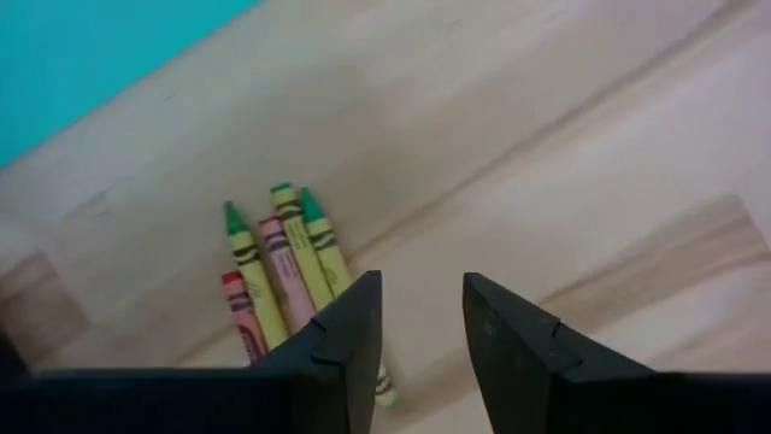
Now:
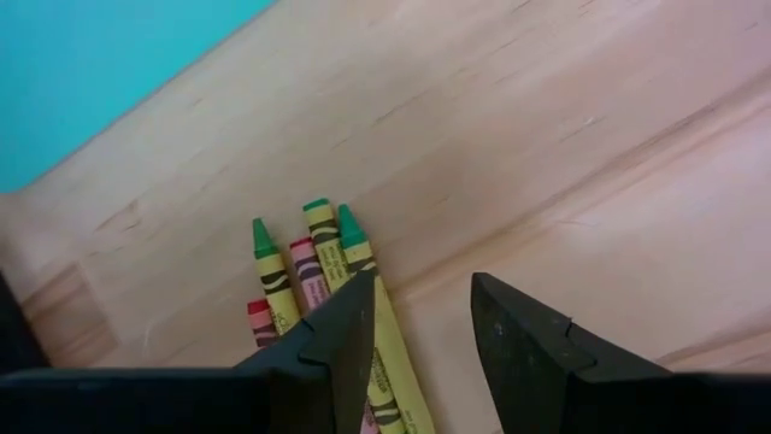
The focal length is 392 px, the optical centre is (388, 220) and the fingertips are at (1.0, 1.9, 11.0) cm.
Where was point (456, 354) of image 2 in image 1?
[398, 307]
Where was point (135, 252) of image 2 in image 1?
[106, 237]
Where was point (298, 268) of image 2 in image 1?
[267, 241]
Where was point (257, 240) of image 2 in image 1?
[228, 220]
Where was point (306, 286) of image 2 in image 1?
[275, 256]
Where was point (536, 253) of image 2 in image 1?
[455, 224]
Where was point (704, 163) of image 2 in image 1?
[575, 150]
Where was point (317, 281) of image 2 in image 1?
[285, 251]
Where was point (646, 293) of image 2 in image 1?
[537, 249]
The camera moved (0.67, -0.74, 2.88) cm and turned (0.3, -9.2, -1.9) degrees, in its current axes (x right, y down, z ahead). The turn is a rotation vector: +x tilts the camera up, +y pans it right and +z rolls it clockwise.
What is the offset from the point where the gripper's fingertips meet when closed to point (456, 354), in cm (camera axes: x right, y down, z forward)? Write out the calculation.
In image 1: (398, 307)
Lens distortion: small
Corrected for the turn = (398, 307) rotated by (-0.3, 9.2, 1.9) degrees = (459, 312)
Shift in y = 312 - 354 = -42 px
Pixels from centre = 312 - 220 = 92 px
Depth = (focal length * move down - pixels from centre * move ahead) / shift = (392 * (-0.74) - 92 * 2.88) / (-42) = (-290.08 - 264.96) / (-42) = -555.04 / (-42) = 13.2 cm
Right of the camera = (x - centre x) * depth / focal length = (456 - 388) * 13.2 / 392 = 2.3 cm
Down from the camera = (y - centre y) * depth / focal length = (354 - 220) * 13.2 / 392 = 4.5 cm
From the fingertips = (right, down, depth) - fingertips = (2.3, 4.5, 13.2) - (1.0, 1.9, 11.0) = (1.3, 2.6, 2.2) cm
Is that point where the fingertips would close? no
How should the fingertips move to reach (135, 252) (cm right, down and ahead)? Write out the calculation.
In image 1: (106, 237)
Lens distortion: small
Corrected for the turn = (106, 237) rotated by (-0.3, 9.2, 1.9) degrees = (192, 230)
Shift in x = 192 - 135 = 57 px
Pixels from centre = 192 - 388 = -196 px
Depth = (focal length * move right - pixels from centre * move ahead) / shift = (392 * 0.67 - (-196) * 2.88) / 57 = (262.64 - (-564.48)) / 57 = 827.12 / 57 = 14.5 cm
Right of the camera = (x - centre x) * depth / focal length = (135 - 388) * 14.5 / 392 = -9.4 cm
Down from the camera = (y - centre y) * depth / focal length = (252 - 220) * 14.5 / 392 = 1.2 cm
From the fingertips = (right, down, depth) - fingertips = (-9.4, 1.2, 14.5) - (1.0, 1.9, 11.0) = (-10.4, -0.7, 3.5) cm
Is that point where the fingertips would close? no
